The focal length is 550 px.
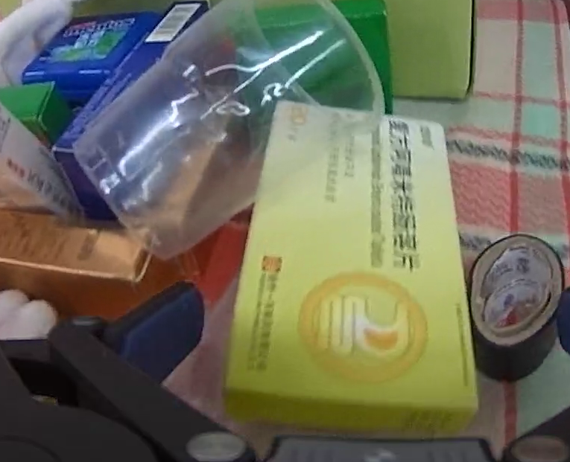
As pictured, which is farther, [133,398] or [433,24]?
[433,24]

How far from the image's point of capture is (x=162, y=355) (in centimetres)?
11.5

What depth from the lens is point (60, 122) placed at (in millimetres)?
200

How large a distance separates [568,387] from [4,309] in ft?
0.59

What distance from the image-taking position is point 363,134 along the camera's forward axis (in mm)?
163

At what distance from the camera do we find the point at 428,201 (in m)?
0.15

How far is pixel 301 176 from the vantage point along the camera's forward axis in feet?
0.52

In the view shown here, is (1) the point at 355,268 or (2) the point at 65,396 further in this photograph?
(1) the point at 355,268

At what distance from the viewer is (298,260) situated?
0.14 m

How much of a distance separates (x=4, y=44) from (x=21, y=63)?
1.2 cm

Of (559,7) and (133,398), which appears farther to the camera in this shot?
(559,7)

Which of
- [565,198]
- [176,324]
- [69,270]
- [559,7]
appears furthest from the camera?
[559,7]

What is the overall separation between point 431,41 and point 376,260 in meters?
0.13

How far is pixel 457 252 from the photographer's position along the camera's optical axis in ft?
0.45

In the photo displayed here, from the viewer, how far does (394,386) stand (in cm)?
11.5

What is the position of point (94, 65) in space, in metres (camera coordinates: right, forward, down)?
(-0.079, 0.208, -0.064)

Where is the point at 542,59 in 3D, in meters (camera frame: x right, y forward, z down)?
(0.135, 0.259, -0.089)

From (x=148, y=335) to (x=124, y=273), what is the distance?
5.9cm

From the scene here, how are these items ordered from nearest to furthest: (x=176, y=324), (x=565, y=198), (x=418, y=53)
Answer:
(x=176, y=324) < (x=565, y=198) < (x=418, y=53)

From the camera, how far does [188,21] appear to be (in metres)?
0.22

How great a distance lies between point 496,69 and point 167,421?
0.826 ft

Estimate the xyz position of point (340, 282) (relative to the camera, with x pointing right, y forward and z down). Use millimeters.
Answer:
(13, 133, 12)

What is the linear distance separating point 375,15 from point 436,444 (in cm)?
17.1
